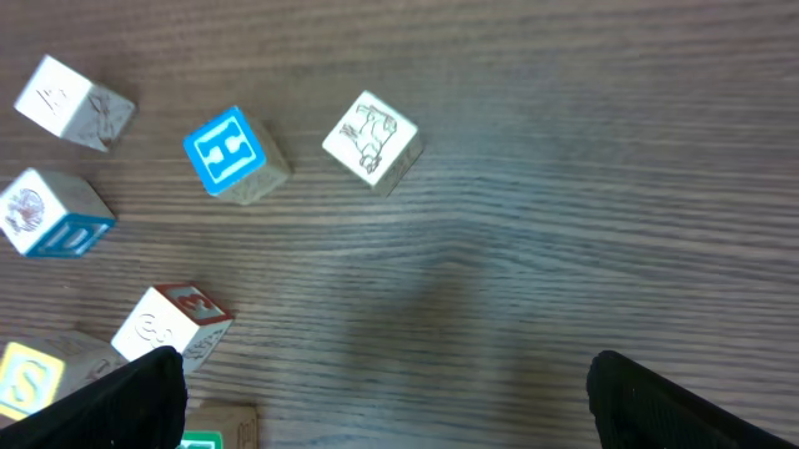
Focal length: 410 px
Work out whether, in its camera frame, the gripper shifts up or down to point straight at the picture cube at 81,111. Answer: up
Please say distance from gripper finger tip until the pale cube at 179,319. Answer: 4.6 in
How much reach is still needed along the approach axis to get level with the picture cube at 81,111? Answer: 4.9 in
How far should the hand move laterally to line up with the picture cube at 81,111? Answer: left 6.0 in
